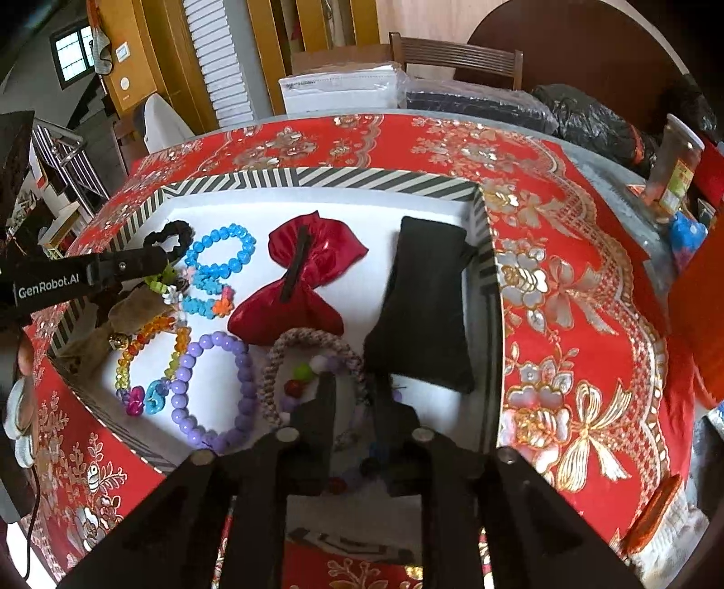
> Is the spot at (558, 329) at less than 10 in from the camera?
Yes.
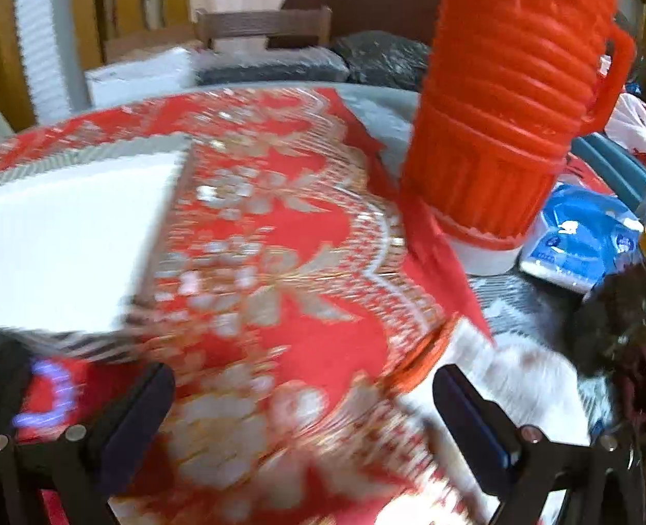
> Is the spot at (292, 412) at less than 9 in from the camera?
Yes.
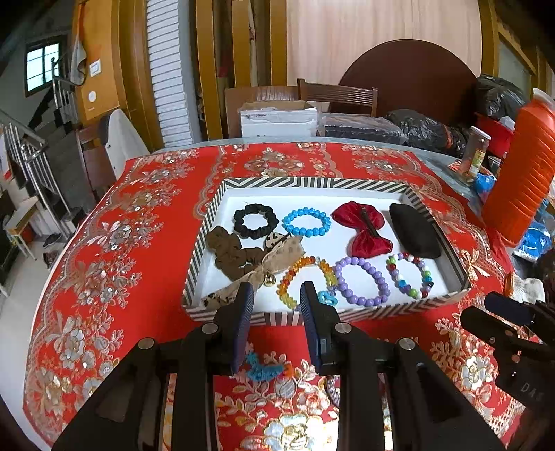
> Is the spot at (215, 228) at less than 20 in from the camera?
Yes.
